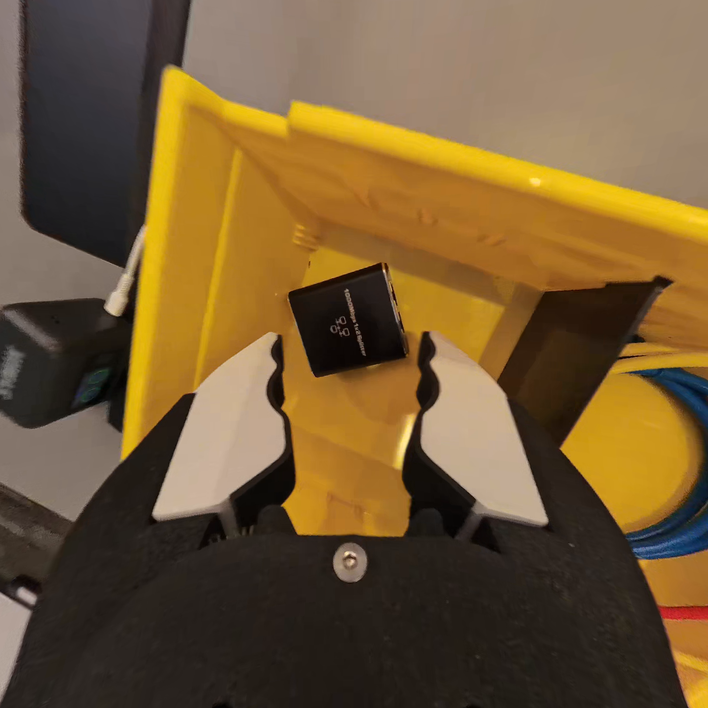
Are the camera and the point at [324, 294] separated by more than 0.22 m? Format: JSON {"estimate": false}
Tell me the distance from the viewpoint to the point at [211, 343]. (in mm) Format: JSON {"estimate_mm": 126}
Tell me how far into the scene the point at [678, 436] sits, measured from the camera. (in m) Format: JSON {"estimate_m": 0.162}
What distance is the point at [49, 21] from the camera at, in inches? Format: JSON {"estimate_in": 7.1}
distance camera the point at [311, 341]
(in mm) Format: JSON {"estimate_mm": 170}
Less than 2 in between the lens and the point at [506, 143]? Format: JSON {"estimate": false}
